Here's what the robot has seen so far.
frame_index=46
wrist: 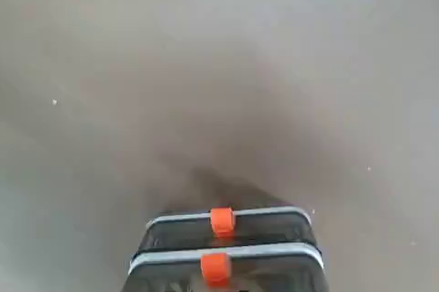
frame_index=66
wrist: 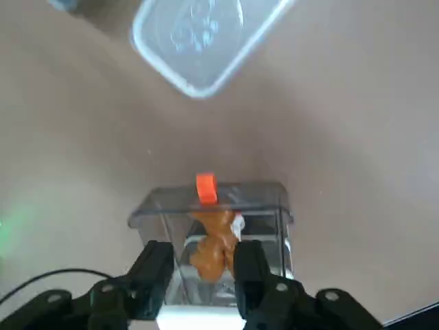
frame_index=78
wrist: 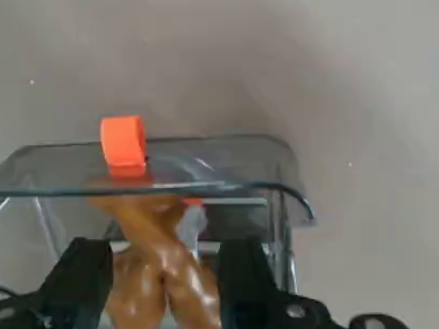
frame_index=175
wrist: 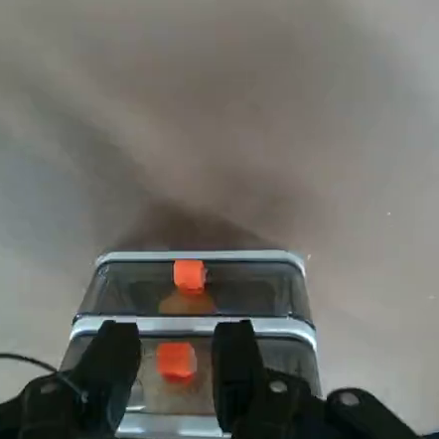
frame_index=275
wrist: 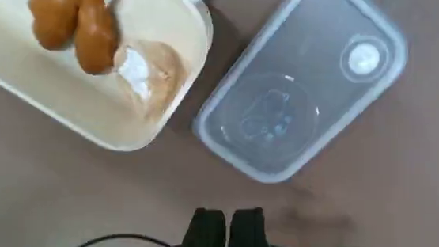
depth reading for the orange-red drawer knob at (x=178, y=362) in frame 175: 16.9 centimetres
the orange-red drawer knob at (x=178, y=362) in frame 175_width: 1.8 centimetres
